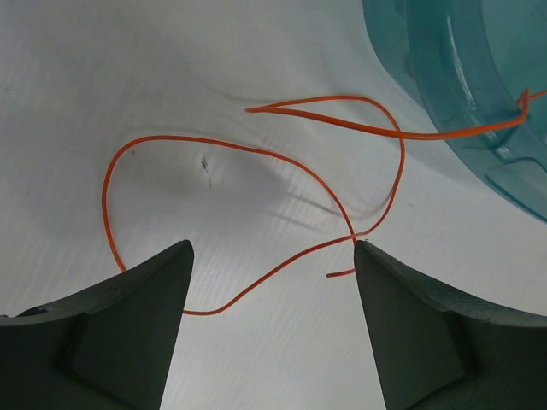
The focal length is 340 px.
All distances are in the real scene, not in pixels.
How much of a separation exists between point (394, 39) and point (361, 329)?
0.183 metres

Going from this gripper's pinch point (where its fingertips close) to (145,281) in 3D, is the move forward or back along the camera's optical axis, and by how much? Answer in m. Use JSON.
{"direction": "back", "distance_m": 0.050}

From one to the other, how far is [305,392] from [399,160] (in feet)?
0.556

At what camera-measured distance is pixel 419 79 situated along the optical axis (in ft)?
0.353

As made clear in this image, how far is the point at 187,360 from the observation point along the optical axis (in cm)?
19.7

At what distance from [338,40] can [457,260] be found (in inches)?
6.95

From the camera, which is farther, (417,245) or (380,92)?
(417,245)

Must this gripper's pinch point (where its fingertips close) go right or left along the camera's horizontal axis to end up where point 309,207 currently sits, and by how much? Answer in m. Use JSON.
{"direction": "right", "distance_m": 0.029}

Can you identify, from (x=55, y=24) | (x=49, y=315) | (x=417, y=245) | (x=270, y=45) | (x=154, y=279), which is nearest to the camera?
(x=49, y=315)

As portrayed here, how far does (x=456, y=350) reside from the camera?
0.065 m

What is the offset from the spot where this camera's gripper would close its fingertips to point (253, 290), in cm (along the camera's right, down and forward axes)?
(-0.3, 2.7, 4.7)

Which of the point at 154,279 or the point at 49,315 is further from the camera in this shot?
the point at 154,279

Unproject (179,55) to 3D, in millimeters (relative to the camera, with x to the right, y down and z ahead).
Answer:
(-37, -72, 150)

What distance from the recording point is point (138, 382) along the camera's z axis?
0.312 ft

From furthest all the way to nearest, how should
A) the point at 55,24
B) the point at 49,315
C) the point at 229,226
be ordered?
the point at 229,226, the point at 55,24, the point at 49,315

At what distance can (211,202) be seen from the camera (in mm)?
173

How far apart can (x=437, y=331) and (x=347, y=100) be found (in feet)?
0.457

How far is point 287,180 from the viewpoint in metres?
0.183

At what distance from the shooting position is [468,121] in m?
0.106

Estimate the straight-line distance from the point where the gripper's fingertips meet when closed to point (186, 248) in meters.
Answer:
0.031

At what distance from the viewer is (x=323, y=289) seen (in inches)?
8.33

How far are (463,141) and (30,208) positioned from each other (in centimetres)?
17.8

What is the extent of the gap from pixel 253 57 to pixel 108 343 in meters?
0.136

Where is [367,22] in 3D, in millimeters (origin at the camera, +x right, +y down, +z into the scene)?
(55, -100, 170)

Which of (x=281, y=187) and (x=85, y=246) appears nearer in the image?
(x=85, y=246)

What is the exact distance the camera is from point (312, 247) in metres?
0.200

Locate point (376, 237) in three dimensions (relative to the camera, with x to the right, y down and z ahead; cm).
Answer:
(7.3, 1.4, 21.3)
